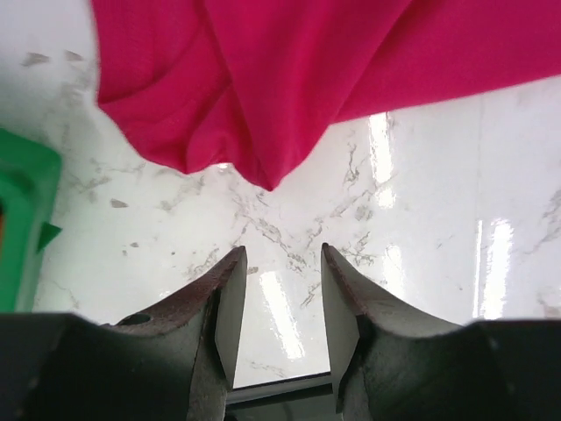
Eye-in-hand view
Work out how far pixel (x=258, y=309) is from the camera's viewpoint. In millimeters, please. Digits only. 282
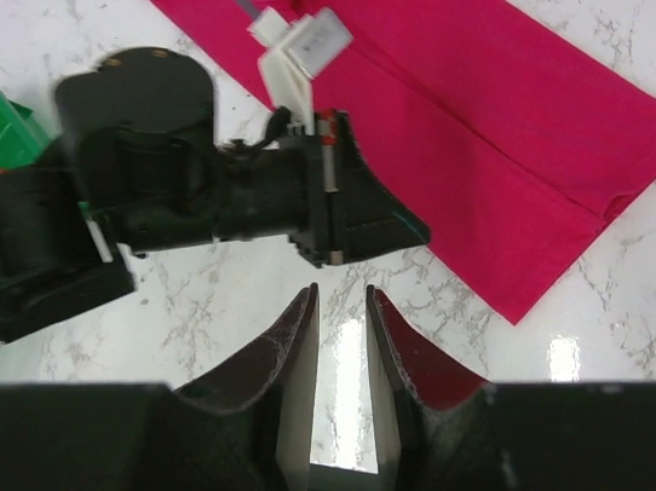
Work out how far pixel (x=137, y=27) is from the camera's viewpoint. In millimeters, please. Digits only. 608
